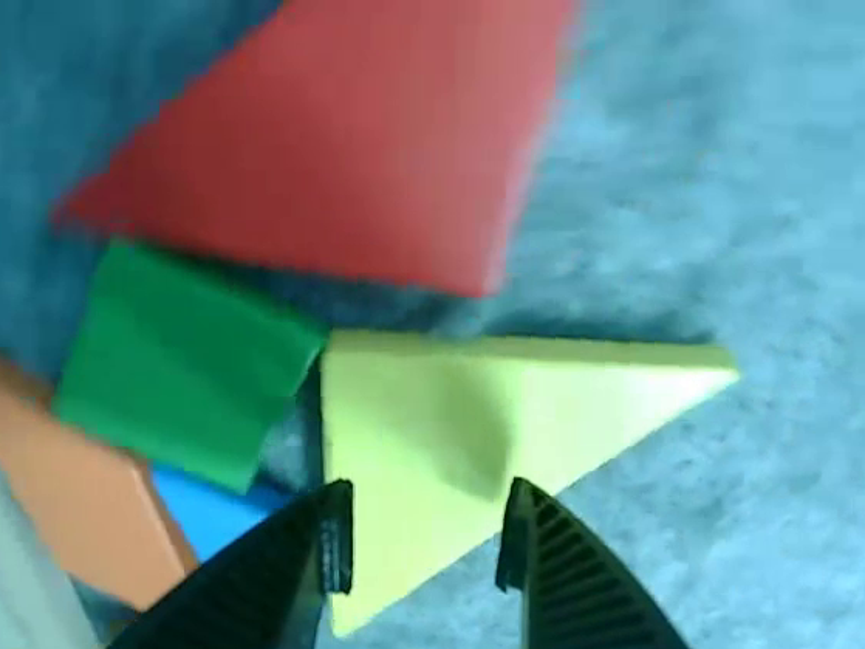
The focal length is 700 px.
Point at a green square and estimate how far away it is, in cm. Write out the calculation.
Location: (188, 364)
Opposite edges: (83, 325), (286, 408)
Apparent span = √((286 - 83)² + (408 - 325)²) = 219 px
Physical span ≈ 3.5 cm
Distance from the camera = focal length · physical span / apparent span = 700 · 3.5 / 219 = 11.2 cm
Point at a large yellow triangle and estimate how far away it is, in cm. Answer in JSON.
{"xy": [432, 422], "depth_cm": 12.1}
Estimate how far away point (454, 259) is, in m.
0.106
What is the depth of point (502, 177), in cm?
10.1
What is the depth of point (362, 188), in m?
0.102
